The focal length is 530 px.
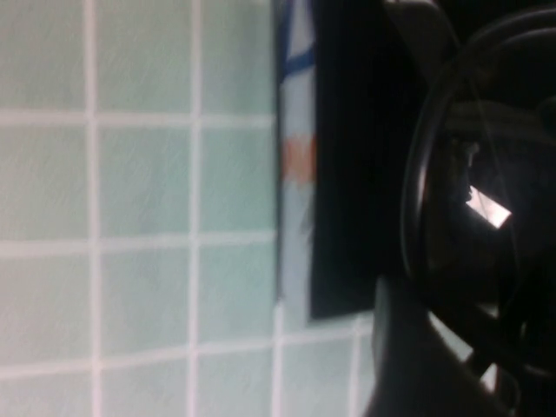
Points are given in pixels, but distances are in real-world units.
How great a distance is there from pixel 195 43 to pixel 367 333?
15.8 centimetres

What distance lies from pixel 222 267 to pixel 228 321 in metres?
0.03

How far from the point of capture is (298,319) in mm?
248

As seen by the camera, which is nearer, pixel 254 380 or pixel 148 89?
pixel 148 89

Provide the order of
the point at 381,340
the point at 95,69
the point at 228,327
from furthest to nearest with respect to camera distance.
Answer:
the point at 228,327
the point at 95,69
the point at 381,340

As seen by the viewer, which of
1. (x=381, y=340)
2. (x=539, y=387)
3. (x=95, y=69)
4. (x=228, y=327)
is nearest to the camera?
(x=381, y=340)

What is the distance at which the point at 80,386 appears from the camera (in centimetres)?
22.2

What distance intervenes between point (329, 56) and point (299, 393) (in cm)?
15.7

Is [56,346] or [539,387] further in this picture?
[56,346]

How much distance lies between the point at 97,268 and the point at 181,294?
0.119 feet

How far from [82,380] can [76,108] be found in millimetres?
112

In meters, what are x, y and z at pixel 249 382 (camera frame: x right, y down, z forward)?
(-0.012, 0.075, 0.244)

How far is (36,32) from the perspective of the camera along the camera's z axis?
0.645 feet

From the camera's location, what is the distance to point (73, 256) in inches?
8.38

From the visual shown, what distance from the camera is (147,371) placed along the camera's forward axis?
229 millimetres

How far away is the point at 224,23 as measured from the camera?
8.48 inches

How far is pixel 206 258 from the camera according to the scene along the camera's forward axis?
229mm

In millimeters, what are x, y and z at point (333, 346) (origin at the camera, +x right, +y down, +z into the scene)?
(28, 62, 257)

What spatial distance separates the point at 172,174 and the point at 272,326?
0.275ft

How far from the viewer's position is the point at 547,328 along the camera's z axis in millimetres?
106

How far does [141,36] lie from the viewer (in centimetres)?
20.7

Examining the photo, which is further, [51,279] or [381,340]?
[51,279]

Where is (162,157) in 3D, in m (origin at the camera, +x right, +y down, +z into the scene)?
(-0.047, -0.026, 0.217)
